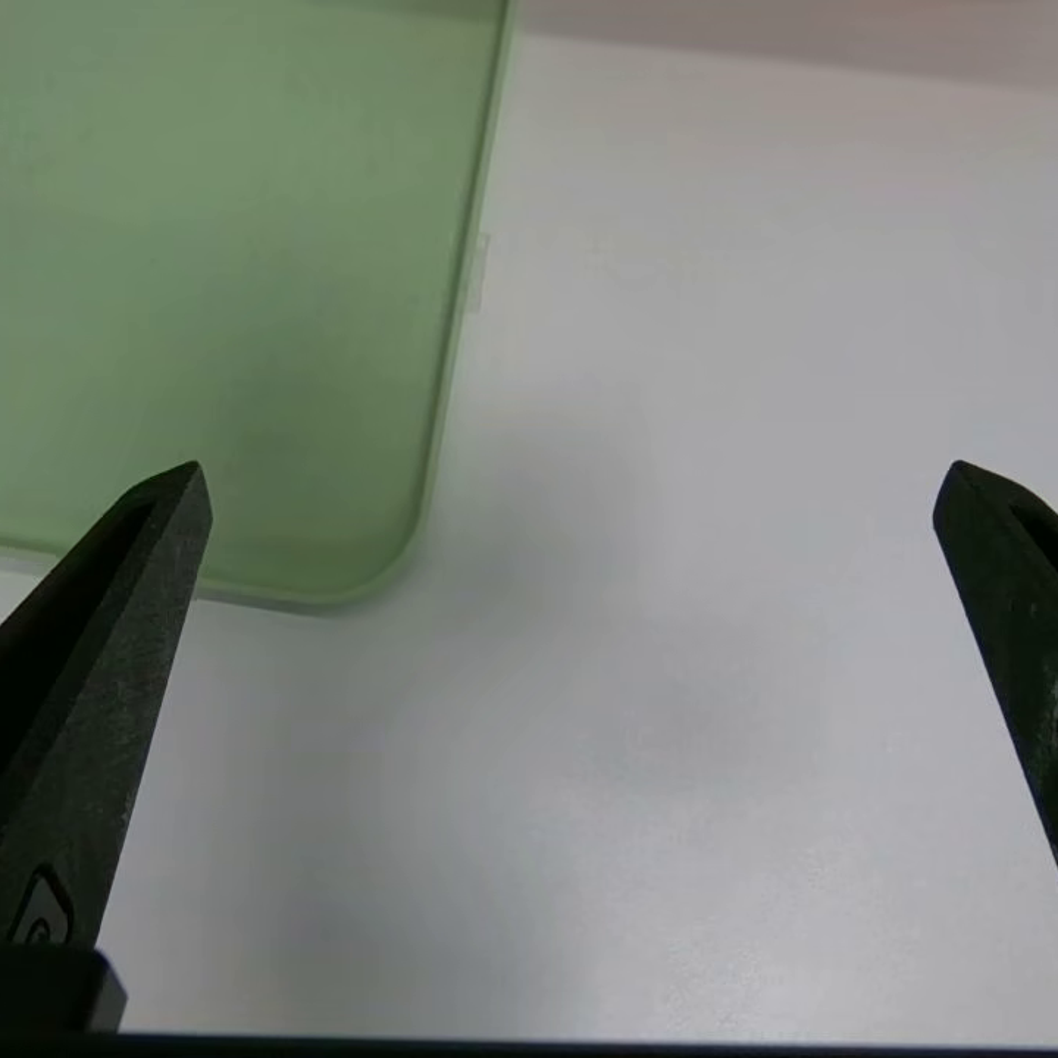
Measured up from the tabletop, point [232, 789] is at 0.0 cm.
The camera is 30.7 cm above the tabletop.
